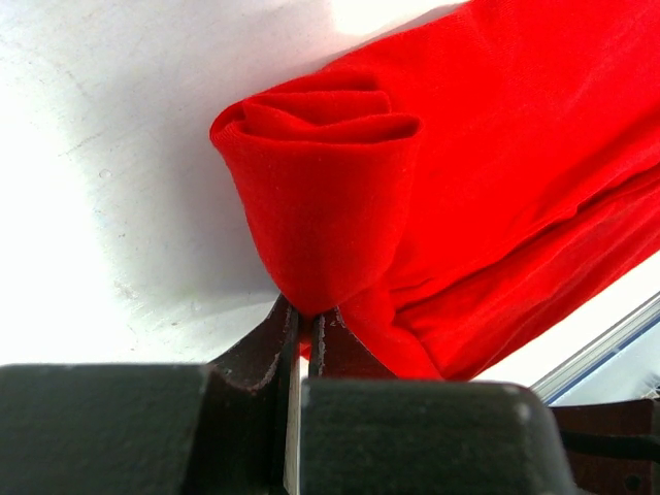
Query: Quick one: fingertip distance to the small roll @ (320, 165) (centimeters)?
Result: about 6.4 cm
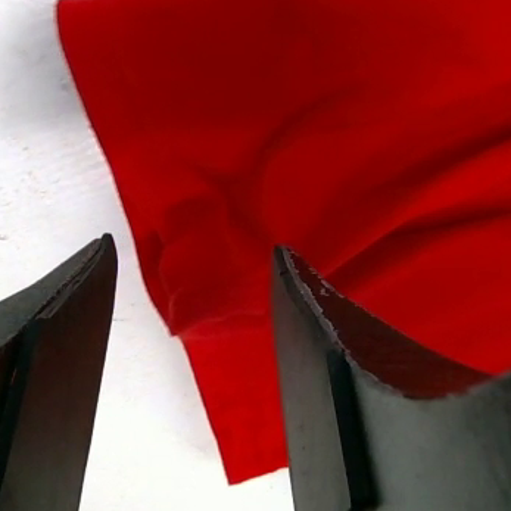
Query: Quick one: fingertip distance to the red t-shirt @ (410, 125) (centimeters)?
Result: about 9.0 cm
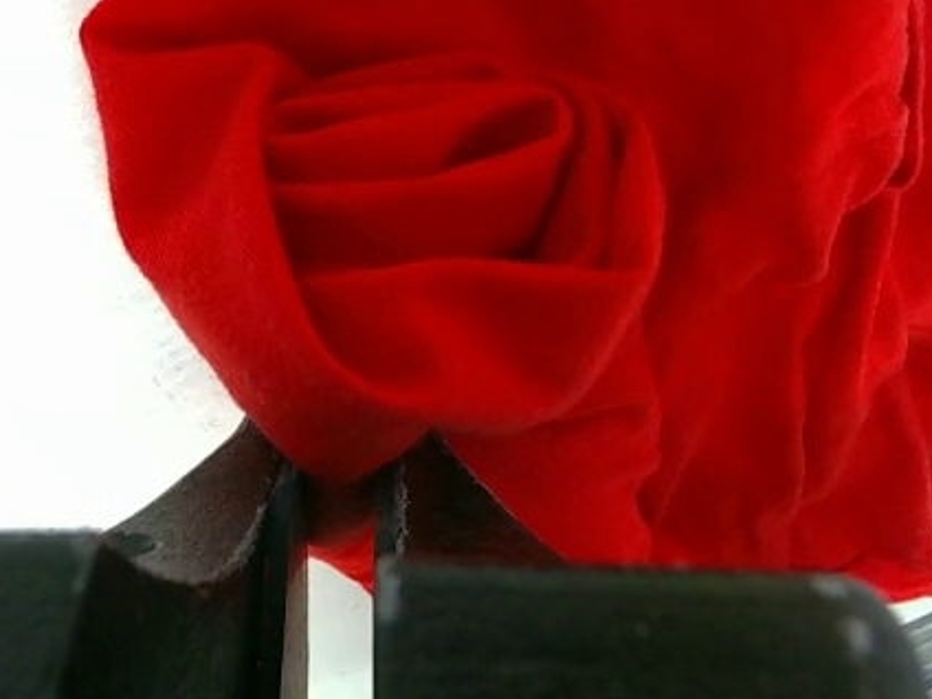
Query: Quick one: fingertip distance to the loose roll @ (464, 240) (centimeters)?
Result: about 3.7 cm
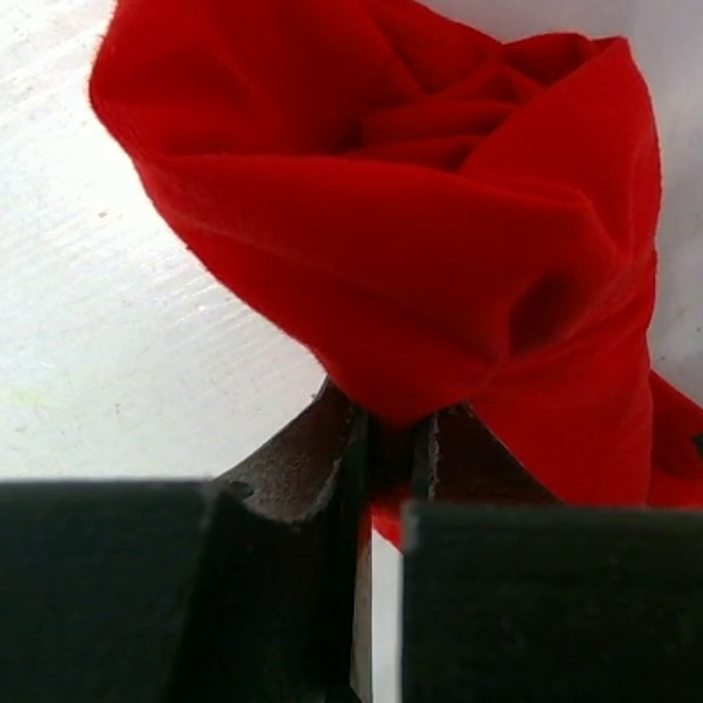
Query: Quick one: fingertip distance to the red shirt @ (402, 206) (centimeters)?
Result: about 6.0 cm
